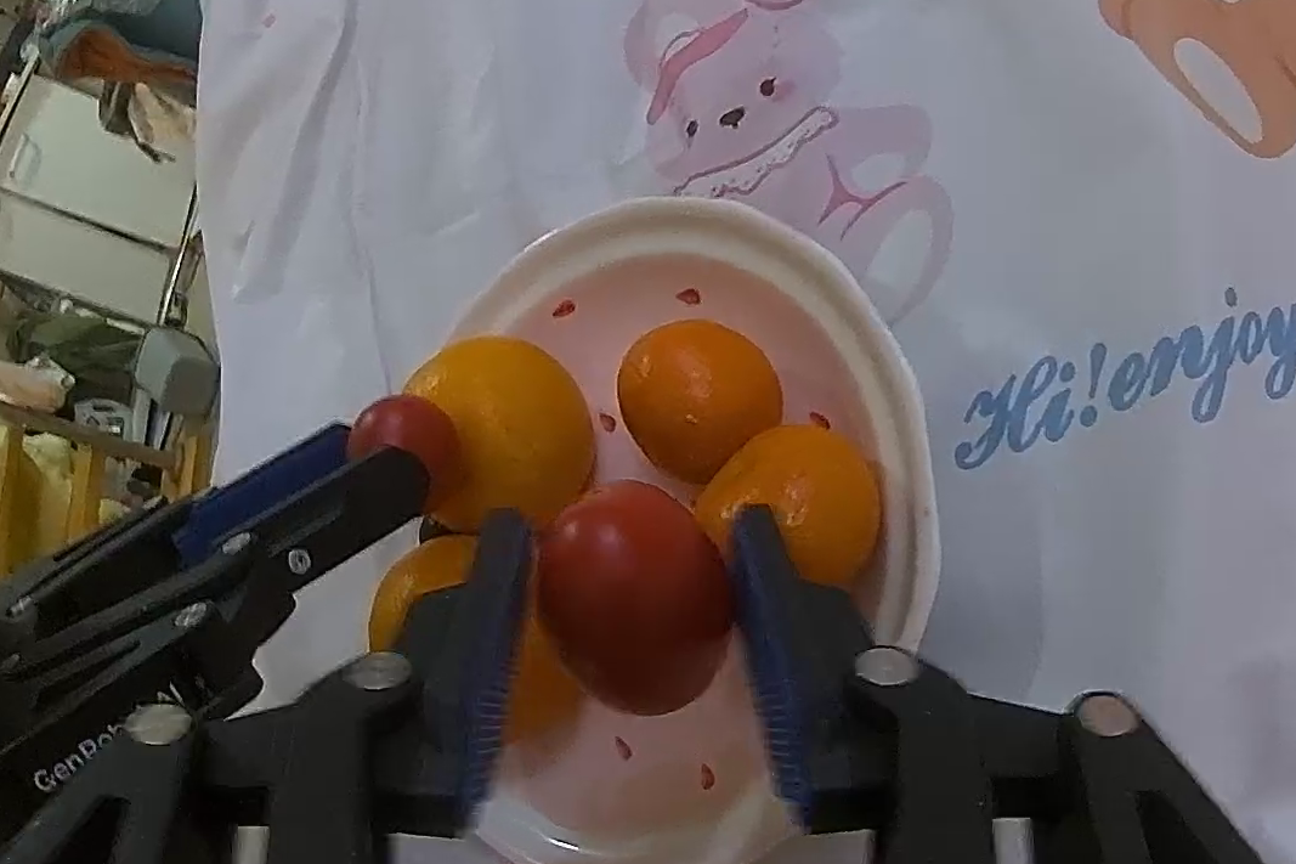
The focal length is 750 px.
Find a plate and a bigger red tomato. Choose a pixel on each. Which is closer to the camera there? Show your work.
Plate: pixel (632, 806), depth ≈ 17.8 cm
Bigger red tomato: pixel (632, 581), depth ≈ 10.3 cm
Depths: 10.3 < 17.8
Closer: bigger red tomato
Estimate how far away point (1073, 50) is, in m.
0.15
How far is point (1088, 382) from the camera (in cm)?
13.7
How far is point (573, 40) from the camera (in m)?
0.29
